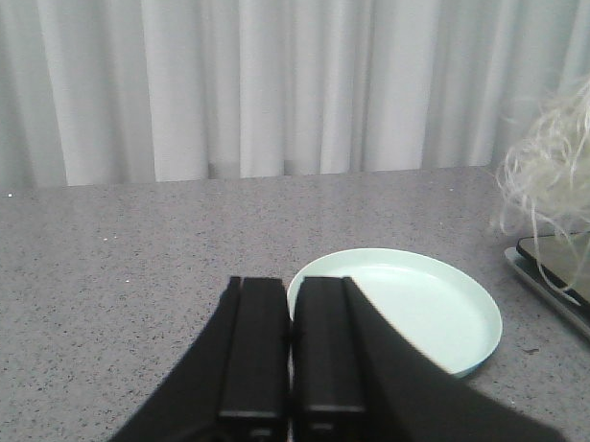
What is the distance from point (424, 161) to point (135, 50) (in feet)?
1.67

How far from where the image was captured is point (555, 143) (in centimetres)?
38.3

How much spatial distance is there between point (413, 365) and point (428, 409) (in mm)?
11

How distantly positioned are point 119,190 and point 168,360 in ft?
1.34

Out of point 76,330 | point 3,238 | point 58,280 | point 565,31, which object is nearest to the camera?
point 76,330

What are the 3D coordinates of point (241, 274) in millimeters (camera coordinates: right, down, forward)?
(-58, 58, 514)

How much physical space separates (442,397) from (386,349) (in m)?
0.01

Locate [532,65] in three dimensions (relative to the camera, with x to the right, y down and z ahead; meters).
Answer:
(0.395, -0.258, 0.778)

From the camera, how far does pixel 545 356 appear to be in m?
0.40

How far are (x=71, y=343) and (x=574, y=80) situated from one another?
81.9 cm

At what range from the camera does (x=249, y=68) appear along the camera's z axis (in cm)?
70.8

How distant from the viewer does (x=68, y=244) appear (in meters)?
0.57

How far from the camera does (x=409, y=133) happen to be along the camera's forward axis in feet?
2.55

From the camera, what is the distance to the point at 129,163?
78.2 cm

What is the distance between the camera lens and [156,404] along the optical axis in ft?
0.23

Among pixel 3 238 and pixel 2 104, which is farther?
pixel 2 104

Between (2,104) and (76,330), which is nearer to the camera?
(76,330)

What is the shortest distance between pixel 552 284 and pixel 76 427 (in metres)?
0.42

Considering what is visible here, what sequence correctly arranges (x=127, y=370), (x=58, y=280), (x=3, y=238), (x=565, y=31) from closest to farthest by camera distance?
(x=127, y=370), (x=58, y=280), (x=3, y=238), (x=565, y=31)

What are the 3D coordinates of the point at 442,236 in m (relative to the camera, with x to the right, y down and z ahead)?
(0.188, 0.019, 0.602)

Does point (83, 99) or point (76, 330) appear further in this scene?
point (83, 99)

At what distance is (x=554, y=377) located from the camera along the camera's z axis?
15.05 inches

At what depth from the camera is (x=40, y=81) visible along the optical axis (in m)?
0.69
